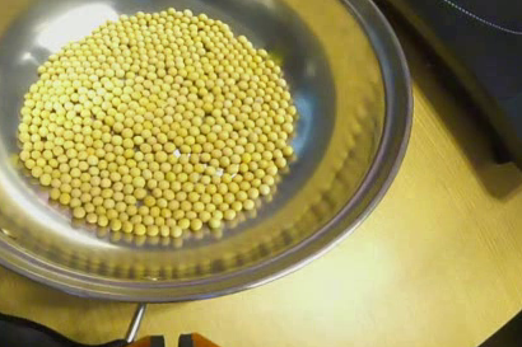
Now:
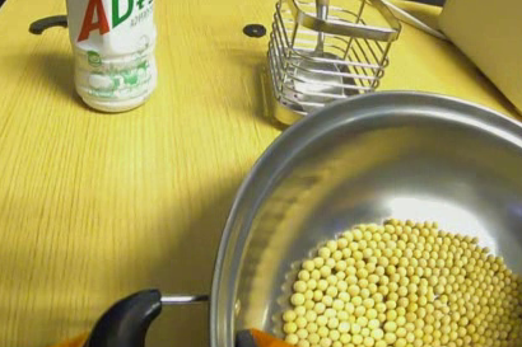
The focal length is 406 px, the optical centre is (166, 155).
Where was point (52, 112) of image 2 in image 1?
out of view
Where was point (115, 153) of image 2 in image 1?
out of view
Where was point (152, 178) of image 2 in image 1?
out of view
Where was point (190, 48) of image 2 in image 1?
out of view
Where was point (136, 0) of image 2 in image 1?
out of view
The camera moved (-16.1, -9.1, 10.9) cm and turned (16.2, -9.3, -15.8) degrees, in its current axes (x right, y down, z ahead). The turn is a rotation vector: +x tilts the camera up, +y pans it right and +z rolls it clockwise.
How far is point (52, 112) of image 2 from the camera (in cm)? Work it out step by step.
Match in image 1: out of view, so can't triangulate
Depth by eye ≈ 29.9 cm
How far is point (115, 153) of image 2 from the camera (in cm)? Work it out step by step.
Match in image 1: out of view, so can't triangulate
Depth by eye ≈ 27.0 cm
